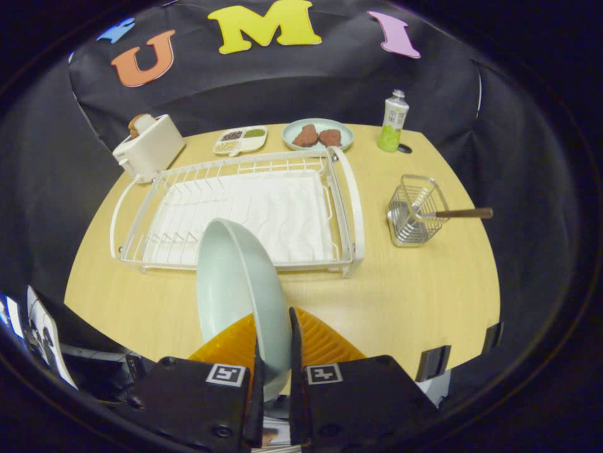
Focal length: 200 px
[request] is the rack at (248, 207) further away than 0.21 m from cam
[A] No [B] Yes
[reply] [B] Yes
[request] How much is the distance from the rack at (248, 207) to the spot at (342, 229)?
[A] 0.13 m [B] 0.19 m
[reply] [B] 0.19 m
[request] Is the spot at (137, 295) or is the spot at (240, 360) the farther one from the camera?
[A] the spot at (137, 295) [B] the spot at (240, 360)
[reply] [A] the spot at (137, 295)
[request] Depth estimate for the spot at (238, 215), please.
[A] 0.83 m [B] 0.38 m [C] 4.01 m [D] 1.83 m
[reply] [B] 0.38 m
[request] Distance from camera: which is greater, the spot at (338, 313) or the spot at (342, 229)?
[A] the spot at (338, 313) [B] the spot at (342, 229)
[reply] [B] the spot at (342, 229)
[request] Depth estimate for the spot at (222, 161), please.
[A] 0.40 m [B] 0.22 m [C] 0.71 m [D] 0.12 m
[reply] [A] 0.40 m
